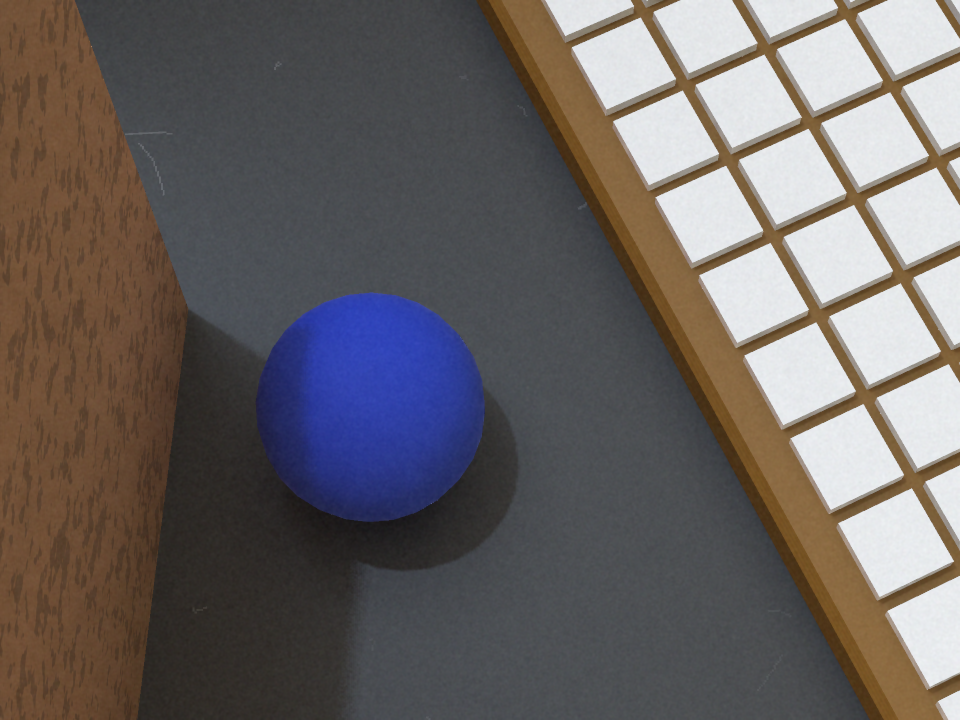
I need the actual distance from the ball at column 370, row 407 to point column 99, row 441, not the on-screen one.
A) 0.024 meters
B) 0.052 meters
B) 0.052 meters
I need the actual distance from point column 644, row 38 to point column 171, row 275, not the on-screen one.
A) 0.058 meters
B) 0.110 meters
B) 0.110 meters
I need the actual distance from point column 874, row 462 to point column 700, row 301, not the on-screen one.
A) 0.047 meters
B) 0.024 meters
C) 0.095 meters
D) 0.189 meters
A) 0.047 meters
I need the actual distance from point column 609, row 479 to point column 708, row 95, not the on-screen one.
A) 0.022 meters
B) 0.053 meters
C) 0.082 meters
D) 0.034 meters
C) 0.082 meters
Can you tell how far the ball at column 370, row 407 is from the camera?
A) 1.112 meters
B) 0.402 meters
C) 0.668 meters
B) 0.402 meters
